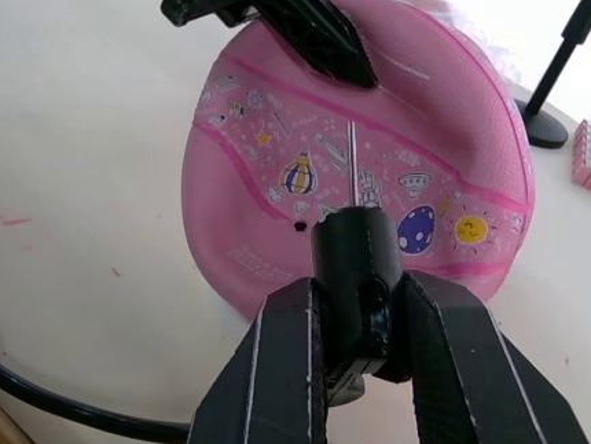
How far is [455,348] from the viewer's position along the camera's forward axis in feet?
0.23

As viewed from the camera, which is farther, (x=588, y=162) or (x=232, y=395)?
(x=588, y=162)

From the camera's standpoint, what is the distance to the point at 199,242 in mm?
251

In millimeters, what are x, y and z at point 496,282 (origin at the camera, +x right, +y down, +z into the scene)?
(80, 24, 210)

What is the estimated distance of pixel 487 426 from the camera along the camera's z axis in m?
0.06

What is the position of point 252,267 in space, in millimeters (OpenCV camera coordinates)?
(-20, 21, 247)

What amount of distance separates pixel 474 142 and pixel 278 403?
0.18 meters

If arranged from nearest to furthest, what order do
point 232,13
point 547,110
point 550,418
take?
point 550,418 → point 232,13 → point 547,110

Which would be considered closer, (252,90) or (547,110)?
(252,90)

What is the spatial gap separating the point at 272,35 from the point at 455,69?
3.77 inches

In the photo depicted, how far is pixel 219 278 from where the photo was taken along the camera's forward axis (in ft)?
0.80

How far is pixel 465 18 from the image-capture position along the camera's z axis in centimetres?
67.4

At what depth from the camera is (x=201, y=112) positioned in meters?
0.28

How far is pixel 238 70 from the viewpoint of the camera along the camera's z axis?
283mm

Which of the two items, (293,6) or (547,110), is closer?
(293,6)

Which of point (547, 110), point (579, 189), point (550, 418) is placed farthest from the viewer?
point (547, 110)

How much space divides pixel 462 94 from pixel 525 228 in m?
0.06

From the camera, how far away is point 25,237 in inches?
11.48

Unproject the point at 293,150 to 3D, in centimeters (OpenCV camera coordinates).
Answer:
(-0.1, -3.6, 27.5)

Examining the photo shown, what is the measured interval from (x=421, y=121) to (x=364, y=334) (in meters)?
0.17

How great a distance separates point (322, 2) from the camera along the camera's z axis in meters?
0.25

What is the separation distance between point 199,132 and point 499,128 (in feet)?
0.47

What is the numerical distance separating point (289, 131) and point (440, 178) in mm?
85
